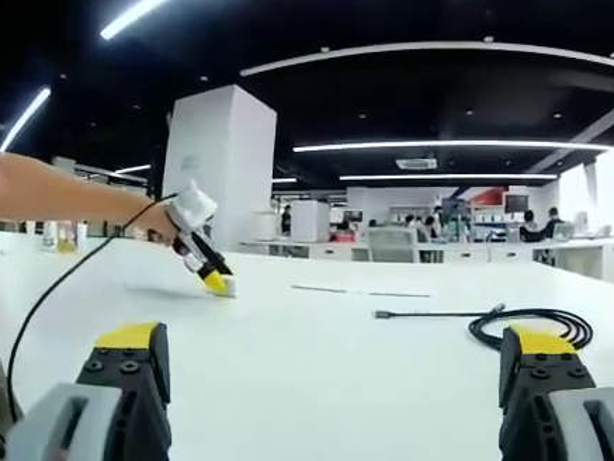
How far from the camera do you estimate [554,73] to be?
7.315 ft

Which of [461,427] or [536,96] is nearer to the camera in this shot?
[461,427]

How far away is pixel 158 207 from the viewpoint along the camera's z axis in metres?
0.466

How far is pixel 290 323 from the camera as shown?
39.3cm

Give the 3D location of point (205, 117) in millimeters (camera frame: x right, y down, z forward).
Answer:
(-1281, -1367, 3344)

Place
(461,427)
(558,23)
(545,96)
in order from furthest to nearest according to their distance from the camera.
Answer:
(545,96) → (558,23) → (461,427)

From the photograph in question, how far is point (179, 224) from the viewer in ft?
1.535

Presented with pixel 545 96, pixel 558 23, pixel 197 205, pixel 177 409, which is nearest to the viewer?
pixel 177 409

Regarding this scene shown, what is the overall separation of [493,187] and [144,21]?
6309 millimetres

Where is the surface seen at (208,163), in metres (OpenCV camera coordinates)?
(-1.162, -0.757, 3.284)

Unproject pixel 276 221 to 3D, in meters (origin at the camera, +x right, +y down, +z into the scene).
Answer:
(-0.327, -0.094, 3.137)

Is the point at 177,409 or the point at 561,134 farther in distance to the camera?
the point at 561,134

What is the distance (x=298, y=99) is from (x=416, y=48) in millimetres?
1858

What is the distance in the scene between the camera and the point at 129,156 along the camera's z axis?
17.497ft

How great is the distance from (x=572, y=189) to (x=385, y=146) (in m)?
4.212

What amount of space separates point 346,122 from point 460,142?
204.0 cm

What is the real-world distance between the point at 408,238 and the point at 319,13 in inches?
84.76

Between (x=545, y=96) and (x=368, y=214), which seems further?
(x=368, y=214)

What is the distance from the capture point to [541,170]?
4622mm

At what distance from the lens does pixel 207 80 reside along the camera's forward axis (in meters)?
3.275

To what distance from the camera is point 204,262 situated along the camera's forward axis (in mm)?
492

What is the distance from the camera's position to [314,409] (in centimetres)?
18.4

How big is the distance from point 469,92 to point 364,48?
5.453 feet
